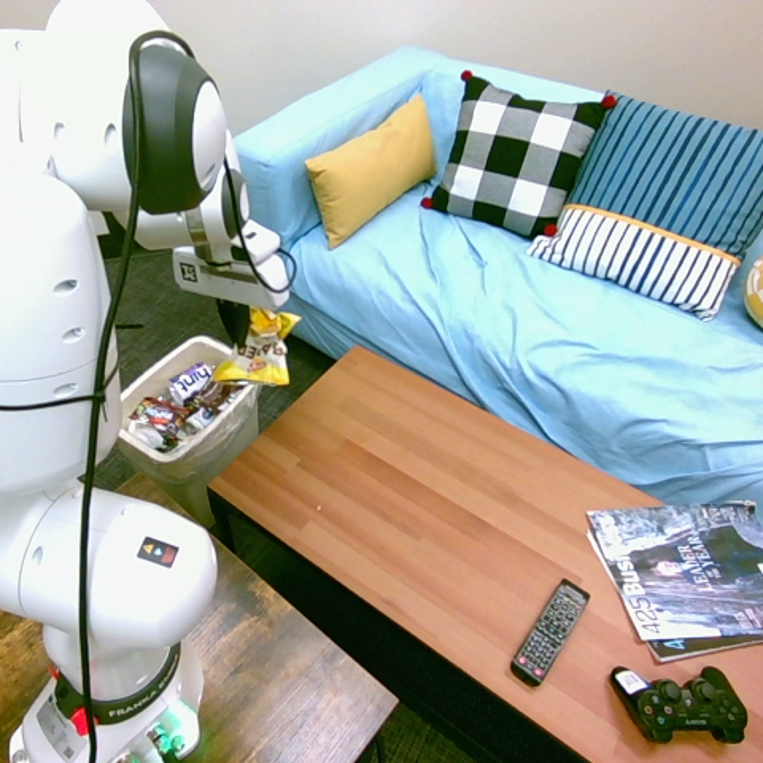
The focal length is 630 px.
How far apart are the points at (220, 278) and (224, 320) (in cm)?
8.4
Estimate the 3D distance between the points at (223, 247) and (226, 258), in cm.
2.3
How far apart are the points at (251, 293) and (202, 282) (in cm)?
9.7
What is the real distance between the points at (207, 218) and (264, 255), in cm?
14.5
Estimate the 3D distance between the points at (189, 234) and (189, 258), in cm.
17.1
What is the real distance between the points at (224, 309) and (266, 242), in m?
0.147
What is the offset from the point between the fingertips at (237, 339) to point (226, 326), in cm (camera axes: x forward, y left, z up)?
-2.3, 1.6, 1.9
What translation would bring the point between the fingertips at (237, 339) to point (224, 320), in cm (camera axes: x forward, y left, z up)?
-3.0, 1.8, 2.9
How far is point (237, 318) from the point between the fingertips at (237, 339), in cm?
4.9
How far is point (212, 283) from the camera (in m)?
0.984
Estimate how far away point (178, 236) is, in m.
0.811
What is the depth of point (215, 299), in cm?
101.3
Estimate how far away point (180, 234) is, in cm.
80.9
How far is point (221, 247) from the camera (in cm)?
90.4
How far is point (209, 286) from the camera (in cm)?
99.2
